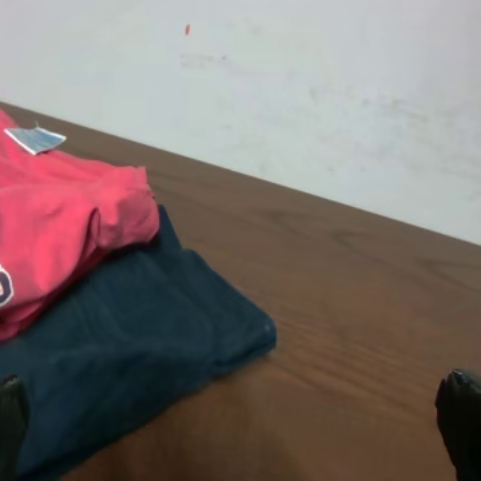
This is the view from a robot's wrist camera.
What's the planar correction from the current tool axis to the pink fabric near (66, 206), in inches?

left by 3.9 inches, down by 0.8 inches

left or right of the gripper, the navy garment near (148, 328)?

left

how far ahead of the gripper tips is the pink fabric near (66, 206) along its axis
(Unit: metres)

0.165 metres

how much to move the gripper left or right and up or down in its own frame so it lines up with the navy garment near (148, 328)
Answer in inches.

left by 2.0 inches, down by 3.6 inches

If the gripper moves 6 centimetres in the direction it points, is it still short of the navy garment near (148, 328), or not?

yes

